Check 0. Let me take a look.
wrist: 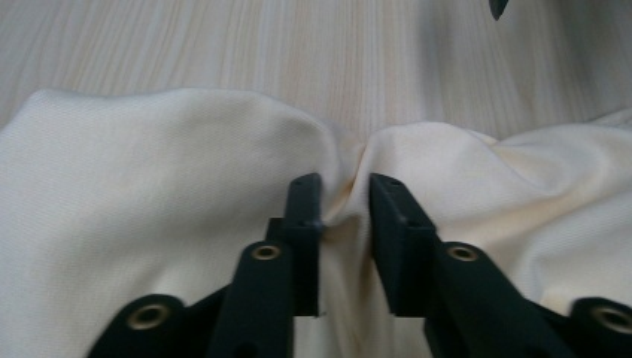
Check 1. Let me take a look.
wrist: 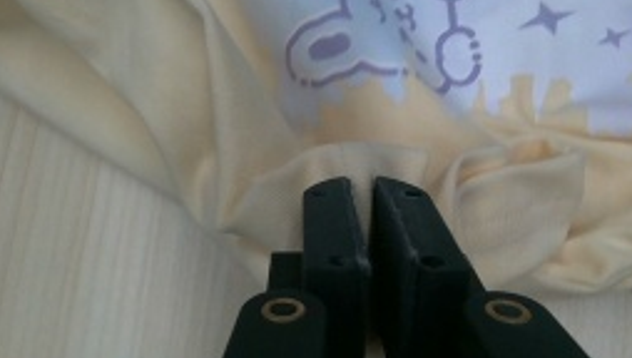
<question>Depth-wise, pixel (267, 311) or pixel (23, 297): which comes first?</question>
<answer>Pixel (267, 311).</answer>
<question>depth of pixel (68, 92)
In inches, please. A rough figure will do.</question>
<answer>About 8 in.</answer>
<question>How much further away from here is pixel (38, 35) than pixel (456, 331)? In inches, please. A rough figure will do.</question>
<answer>About 5 in.</answer>
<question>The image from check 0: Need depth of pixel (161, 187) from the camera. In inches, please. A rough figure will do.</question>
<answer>About 4 in.</answer>
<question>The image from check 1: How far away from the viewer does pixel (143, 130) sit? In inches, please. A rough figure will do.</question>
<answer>About 8 in.</answer>
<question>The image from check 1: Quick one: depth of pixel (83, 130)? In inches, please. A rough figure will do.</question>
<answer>About 8 in.</answer>
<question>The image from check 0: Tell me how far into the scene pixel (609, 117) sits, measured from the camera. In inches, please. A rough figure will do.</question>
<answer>About 6 in.</answer>
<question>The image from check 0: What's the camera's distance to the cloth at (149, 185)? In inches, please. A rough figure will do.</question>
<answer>About 4 in.</answer>
